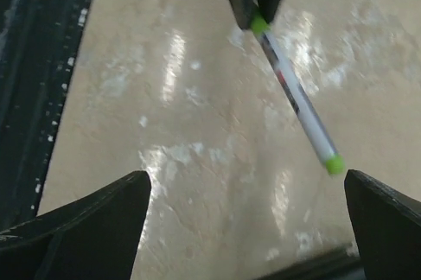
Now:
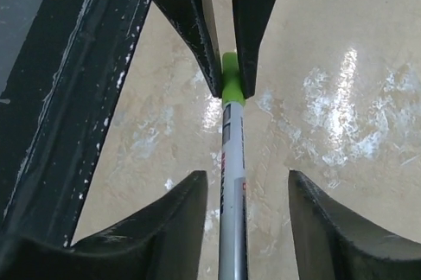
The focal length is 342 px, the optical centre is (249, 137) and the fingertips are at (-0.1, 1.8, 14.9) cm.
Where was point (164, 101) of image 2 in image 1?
[132, 39]
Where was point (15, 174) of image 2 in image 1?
out of view
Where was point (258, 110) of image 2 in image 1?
[229, 45]
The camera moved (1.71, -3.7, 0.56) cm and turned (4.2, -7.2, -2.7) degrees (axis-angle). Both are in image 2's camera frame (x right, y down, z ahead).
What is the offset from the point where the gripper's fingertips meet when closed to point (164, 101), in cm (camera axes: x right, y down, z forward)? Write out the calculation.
Same point in image 1: (132, 39)
Lens distortion: small
Corrected for the turn = (132, 39) rotated by (-4.2, 7.2, 2.7) degrees = (184, 64)
Parallax in y = 64 - 101 = -37 px
Pixels from centre = 64 - 137 = -73 px
Depth = (focal length * move down - pixels from centre * move ahead) / parallax = (342 * (-3.7) - (-73) * 0.56) / (-37) = (-1265.4 - (-40.88)) / (-37) = -1224.52 / (-37) = 33.1 cm
Right of the camera = (x - centre x) * depth / focal length = (164 - 249) * 33.1 / 342 = -8.2 cm
Down from the camera = (y - centre y) * depth / focal length = (101 - 137) * 33.1 / 342 = -3.5 cm
Offset = (right, down, depth) - fingertips = (-8.2, -3.5, 33.1) - (-0.1, 1.8, 14.9) = (-8.1, -5.3, 18.2) cm
Between the fingers? no
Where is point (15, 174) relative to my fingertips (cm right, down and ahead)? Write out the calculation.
Same point in image 1: out of view, so can't triangulate
Estimated depth: about 30.6 cm
Right of the camera: about -21.3 cm
Down from the camera: about 3.3 cm
Offset = (right, down, depth) - fingertips = (-21.3, 3.3, 30.6) - (-0.1, 1.8, 14.9) = (-21.2, 1.5, 15.7) cm
Between the fingers? no
